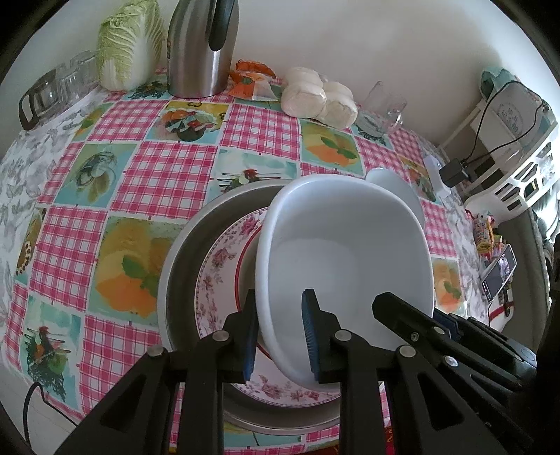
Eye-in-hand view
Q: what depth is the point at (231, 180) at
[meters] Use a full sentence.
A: From the viewpoint of this photo, the point at (231, 180) is 0.261 meters away.
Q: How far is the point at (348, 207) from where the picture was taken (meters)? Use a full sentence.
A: The estimated depth of the point at (348, 207) from the camera is 0.130 meters.
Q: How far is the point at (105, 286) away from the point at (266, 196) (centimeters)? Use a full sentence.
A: A string stretched from the point at (105, 286) to the point at (266, 196) would measure 19.6 centimeters.
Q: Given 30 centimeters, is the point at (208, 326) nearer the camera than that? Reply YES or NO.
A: YES
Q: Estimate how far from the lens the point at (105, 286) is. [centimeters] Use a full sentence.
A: In this image, the depth of the point at (105, 286) is roughly 16.9 centimeters.
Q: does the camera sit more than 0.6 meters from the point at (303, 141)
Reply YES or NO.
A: NO
